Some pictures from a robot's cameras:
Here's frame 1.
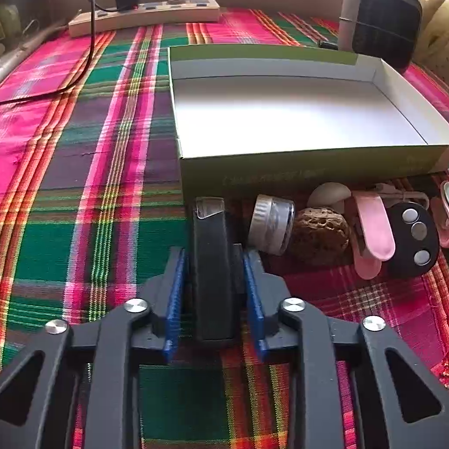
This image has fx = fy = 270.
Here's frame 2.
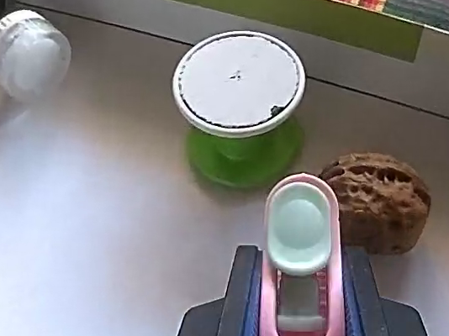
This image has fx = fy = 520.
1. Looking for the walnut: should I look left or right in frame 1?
Right
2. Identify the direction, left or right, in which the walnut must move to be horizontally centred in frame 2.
Left
